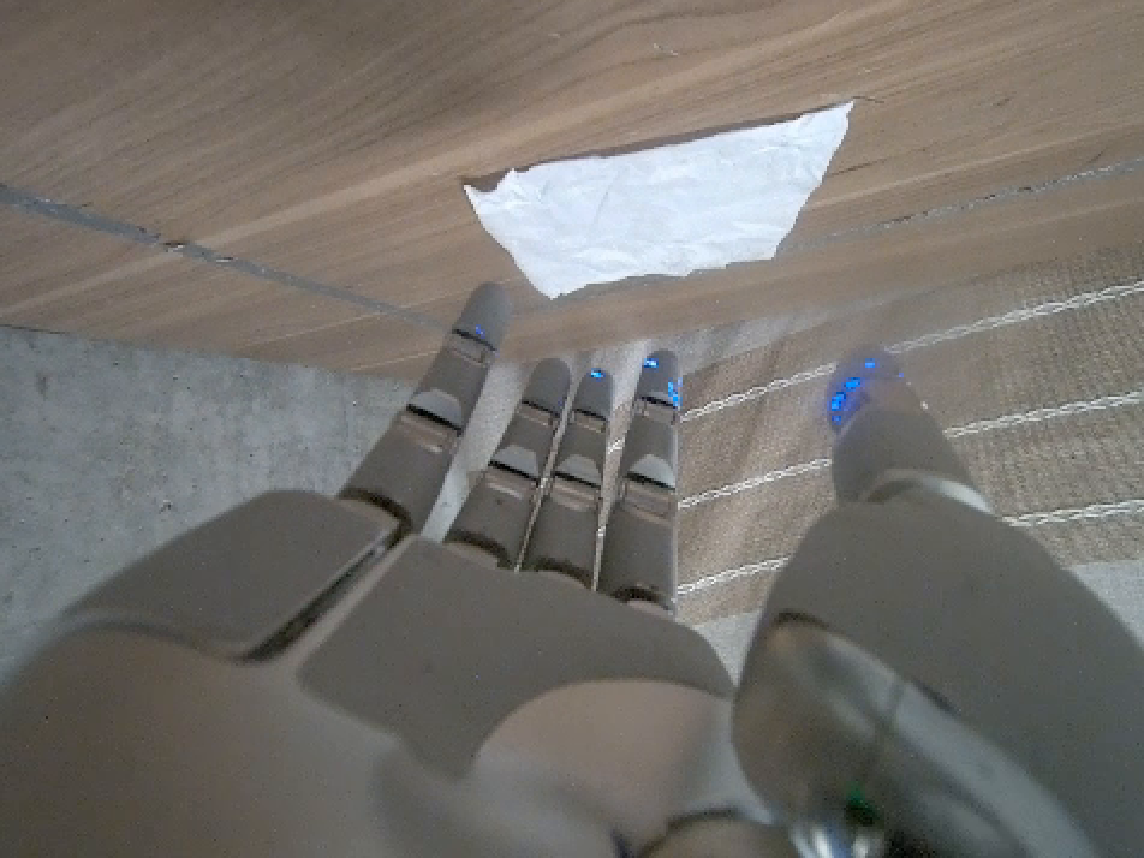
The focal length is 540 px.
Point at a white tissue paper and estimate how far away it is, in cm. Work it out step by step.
Location: (674, 210)
Edge pixels: (501, 242), (821, 178)
Size in the image = √((821 - 501)² + (242 - 178)²) = 326 px
Real size ≈ 19.7 cm
Distance from the camera = focal length · real size / size in the image = 540 · 19.7 / 326 = 32.6 cm
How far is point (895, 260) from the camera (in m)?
0.525
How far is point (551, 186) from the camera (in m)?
0.284
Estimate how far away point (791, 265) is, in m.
0.499
